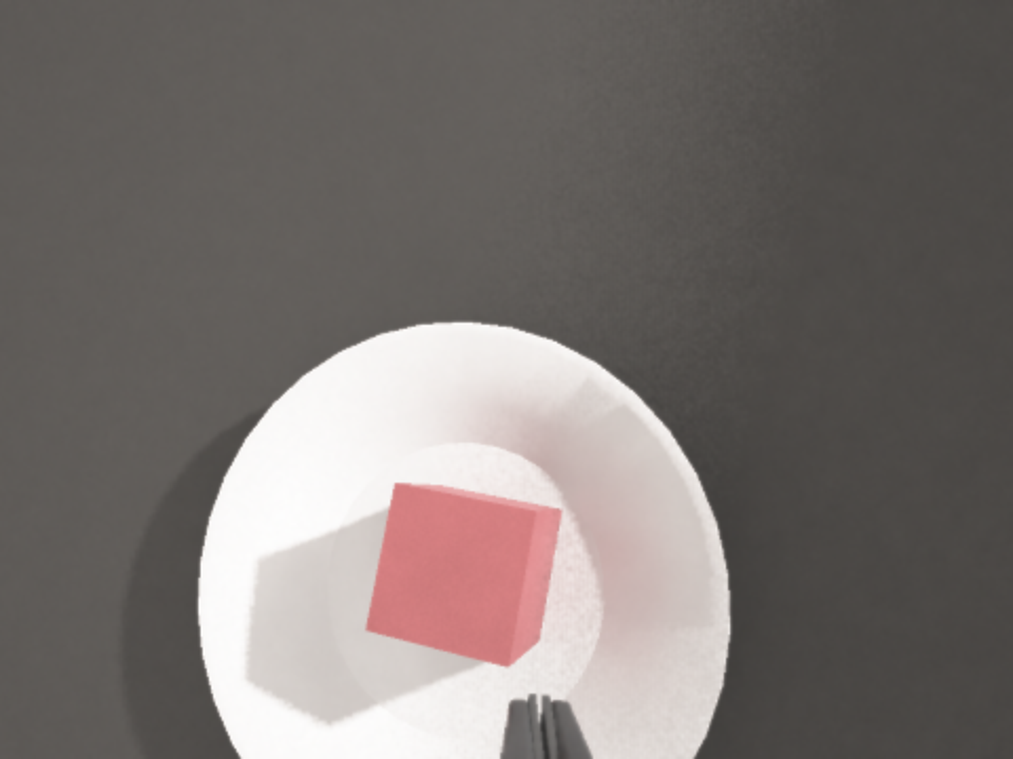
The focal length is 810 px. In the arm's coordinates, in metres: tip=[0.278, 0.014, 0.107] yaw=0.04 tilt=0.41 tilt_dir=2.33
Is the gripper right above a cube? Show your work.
Cube: at (465, 572)
Spot straight below the gripper: (617, 618)
Gap right in the image ≈ -0.033 m
Gap up in the image ≈ 0.013 m
Image right, in the arm's axes = (cos(yaw), sin(yaw)) = (cos(0.04), sin(0.04)) = (0.999, 0.040)
Image up, in the arm's axes = (-sin(yaw), cos(yaw)) = (-0.040, 0.999)
Move = gap right × image right + gap up × image up = -0.033 × (0.999, 0.040) + 0.013 × (-0.040, 0.999) = (-0.033, 0.012) m
New position = tip + move = (0.278, 0.014) + (-0.033, 0.012) = (0.245, 0.026) m
Length of the move = √((-0.033)² + 0.012²) = 0.035 m
Lined up (within 0.02 m)? 0.035 ≥ 0.02, so no
